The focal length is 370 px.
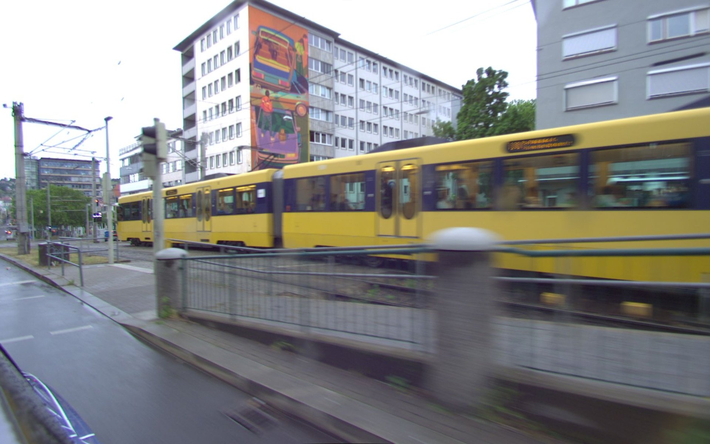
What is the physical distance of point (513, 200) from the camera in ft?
26.8

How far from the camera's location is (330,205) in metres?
12.3

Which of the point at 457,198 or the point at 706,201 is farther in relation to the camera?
the point at 457,198

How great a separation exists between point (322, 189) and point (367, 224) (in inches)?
176

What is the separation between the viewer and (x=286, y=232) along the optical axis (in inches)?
549

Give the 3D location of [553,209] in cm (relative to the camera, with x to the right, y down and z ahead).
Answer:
(424, -23, 769)

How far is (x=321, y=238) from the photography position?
40.1 feet

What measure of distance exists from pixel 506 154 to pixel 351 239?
197 inches

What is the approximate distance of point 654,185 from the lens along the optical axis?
673 cm

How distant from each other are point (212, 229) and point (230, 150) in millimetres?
25767

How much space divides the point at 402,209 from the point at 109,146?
35.9 feet

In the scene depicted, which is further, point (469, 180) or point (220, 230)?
point (220, 230)

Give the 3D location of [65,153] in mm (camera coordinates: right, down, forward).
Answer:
(-15845, -3643, 20577)

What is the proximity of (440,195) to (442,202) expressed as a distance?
18cm

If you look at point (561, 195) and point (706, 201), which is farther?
point (561, 195)

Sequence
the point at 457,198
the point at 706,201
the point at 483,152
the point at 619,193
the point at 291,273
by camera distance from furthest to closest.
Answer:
the point at 291,273
the point at 457,198
the point at 483,152
the point at 619,193
the point at 706,201

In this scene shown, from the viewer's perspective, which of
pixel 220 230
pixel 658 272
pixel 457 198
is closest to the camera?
pixel 658 272

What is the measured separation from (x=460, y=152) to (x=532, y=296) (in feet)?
11.9

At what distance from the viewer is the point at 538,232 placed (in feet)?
25.7

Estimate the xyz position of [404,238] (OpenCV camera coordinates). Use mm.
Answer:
(1498, 467, 9999)

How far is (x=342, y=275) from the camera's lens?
35.2ft

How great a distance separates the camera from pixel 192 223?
60.4ft

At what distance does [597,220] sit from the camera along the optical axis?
23.4ft
